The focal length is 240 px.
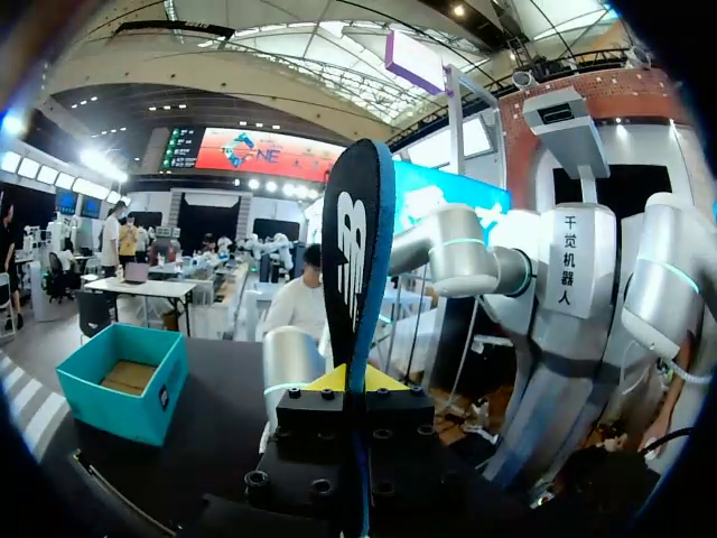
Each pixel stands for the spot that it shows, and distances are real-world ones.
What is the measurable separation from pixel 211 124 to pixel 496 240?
730.9 cm

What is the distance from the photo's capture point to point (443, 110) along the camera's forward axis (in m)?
3.798

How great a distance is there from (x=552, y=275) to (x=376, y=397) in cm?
50.5

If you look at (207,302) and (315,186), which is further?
(315,186)

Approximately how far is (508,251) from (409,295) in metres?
2.314

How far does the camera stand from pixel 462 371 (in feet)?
6.328

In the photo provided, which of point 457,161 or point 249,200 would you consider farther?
point 249,200

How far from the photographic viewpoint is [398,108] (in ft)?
15.617

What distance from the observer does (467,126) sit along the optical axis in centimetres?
238.8

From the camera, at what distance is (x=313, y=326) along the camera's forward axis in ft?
4.964

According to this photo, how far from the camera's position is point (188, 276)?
8.285 feet

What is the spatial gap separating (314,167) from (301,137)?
1.008 metres

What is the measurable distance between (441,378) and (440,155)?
2.815 m

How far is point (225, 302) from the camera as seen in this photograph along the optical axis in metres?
2.414

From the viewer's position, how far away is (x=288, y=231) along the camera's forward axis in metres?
6.069

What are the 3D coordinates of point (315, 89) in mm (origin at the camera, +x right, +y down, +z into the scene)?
(-1091, -4928, 4814)

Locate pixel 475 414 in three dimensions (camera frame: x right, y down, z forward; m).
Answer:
(0.989, 1.158, 1.540)

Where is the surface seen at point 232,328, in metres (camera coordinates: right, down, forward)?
(-1.386, 0.607, 2.348)

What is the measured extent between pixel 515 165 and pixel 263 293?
287.5 centimetres

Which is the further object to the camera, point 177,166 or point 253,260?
point 177,166

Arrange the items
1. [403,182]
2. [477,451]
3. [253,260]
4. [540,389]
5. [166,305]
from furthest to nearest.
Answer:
[253,260], [166,305], [403,182], [477,451], [540,389]

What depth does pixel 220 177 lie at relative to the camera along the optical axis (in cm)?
553.5

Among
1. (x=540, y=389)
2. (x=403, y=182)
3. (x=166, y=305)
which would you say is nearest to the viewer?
(x=540, y=389)
